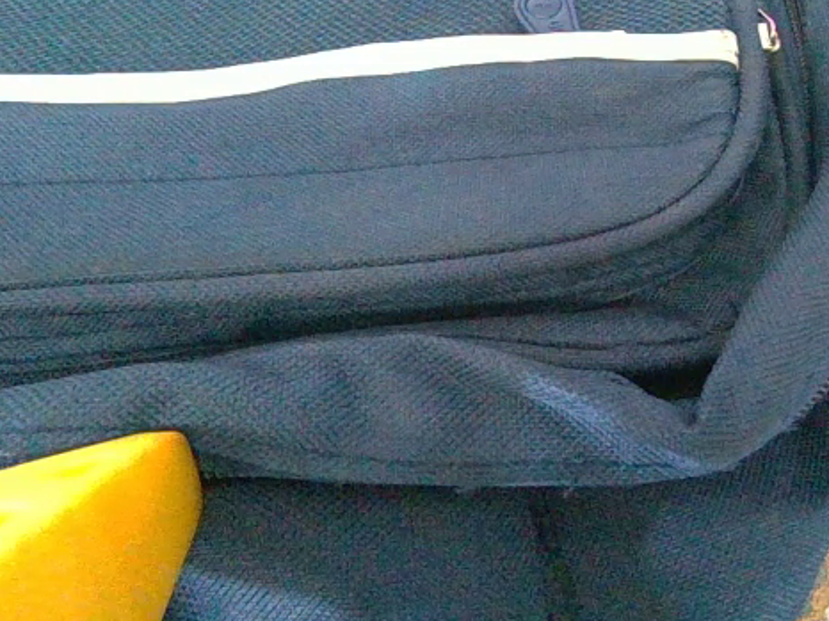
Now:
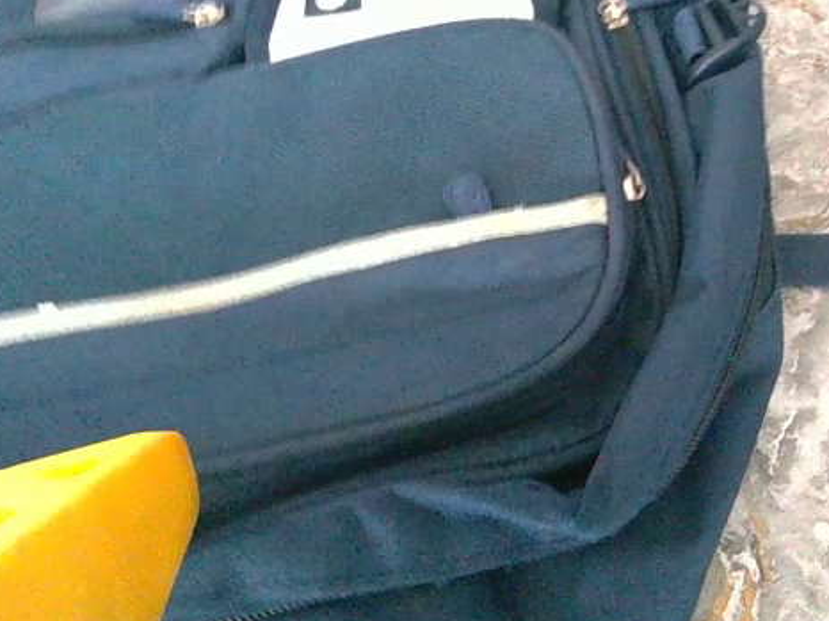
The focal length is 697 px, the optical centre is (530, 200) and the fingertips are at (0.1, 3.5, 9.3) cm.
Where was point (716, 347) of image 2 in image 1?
out of view
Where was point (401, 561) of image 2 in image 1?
[414, 450]
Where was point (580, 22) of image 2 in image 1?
out of view
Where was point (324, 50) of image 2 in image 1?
out of view
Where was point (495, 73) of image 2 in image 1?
out of view
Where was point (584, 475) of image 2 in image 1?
[697, 379]
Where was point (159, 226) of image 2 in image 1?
[126, 3]
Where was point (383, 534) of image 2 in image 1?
[392, 408]
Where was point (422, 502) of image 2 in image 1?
[456, 373]
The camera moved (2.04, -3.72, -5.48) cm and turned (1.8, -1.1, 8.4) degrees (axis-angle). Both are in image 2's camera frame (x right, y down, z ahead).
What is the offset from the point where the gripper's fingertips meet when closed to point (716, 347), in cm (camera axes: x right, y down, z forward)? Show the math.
Same point in image 1: out of view, so can't triangulate
Depth by eye ≈ 18.1 cm
Right of the camera = (x − centre x) × depth / focal length = (716 − 530) × 18.1 / 697 = 4.8 cm
Down from the camera = (y − centre y) × depth / focal length = (347 − 200) × 18.1 / 697 = 3.8 cm
Offset = (right, down, depth) − fingertips = (4.8, 3.8, 18.1) − (0.1, 3.5, 9.3) = (4.7, 0.3, 8.8) cm
Between the fingers? no
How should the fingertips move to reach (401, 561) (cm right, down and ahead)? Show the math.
Same point in image 1: (414, 450)
Lens distortion: small
Without the rotation = (414, 450) rotated by (-1.8, 1.1, -8.4) degrees = (466, 488)
Shift in y = 488 − 561 = -73 px
Pixels from centre = 488 − 200 = 288 px
Depth = (focal length × move down − pixels from centre × move ahead) / shift = (697 × (-3.72) − 288 × (-5.48)) / (-73) = (-2592.84 − (-1578.24)) / (-73) = -1014.6 / (-73) = 13.9 cm
Right of the camera = (x − centre x) × depth / focal length = (401 − 530) × 13.9 / 697 = -2.6 cm
Down from the camera = (y − centre y) × depth / focal length = (561 − 200) × 13.9 / 697 = 7.2 cm
Offset = (right, down, depth) − fingertips = (-2.6, 7.2, 13.9) − (0.1, 3.5, 9.3) = (-2.7, 3.7, 4.6) cm
Between the fingers? no
